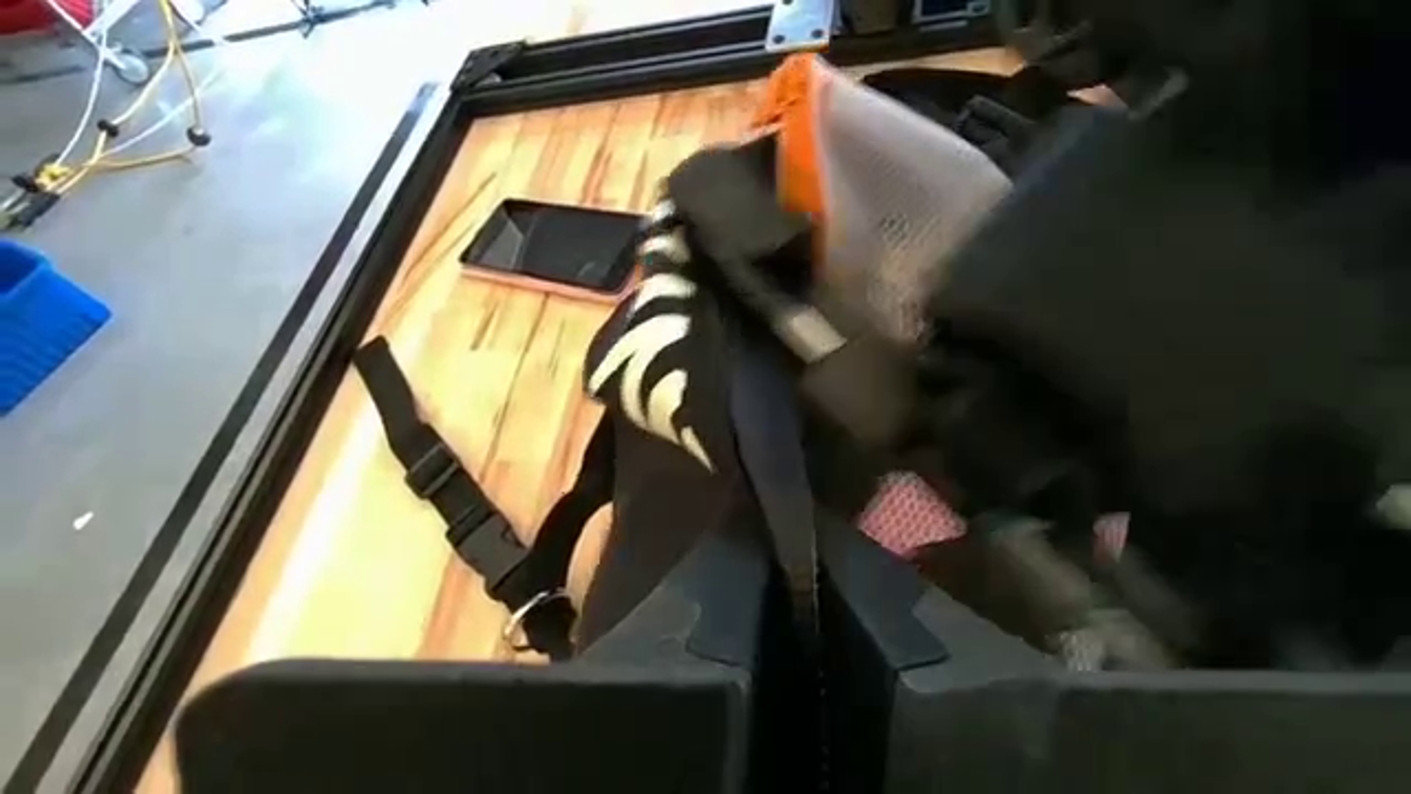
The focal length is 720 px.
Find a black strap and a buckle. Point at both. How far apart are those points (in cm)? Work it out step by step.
Black strap: pixel (521, 572), depth ≈ 37.9 cm
Buckle: pixel (433, 470), depth ≈ 44.3 cm
Offset in the image plane ≈ 8.7 cm
Depth offset = 44.3 − 37.9 = 6.4 cm
Total distance = √(offset in the image plane² + depth offset²) = √(8.7² + 6.4²) = 10.8 cm
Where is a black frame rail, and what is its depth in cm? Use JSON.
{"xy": [673, 56], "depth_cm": 60.0}
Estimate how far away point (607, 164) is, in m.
0.57
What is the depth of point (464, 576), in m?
0.40
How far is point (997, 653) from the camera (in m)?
0.06
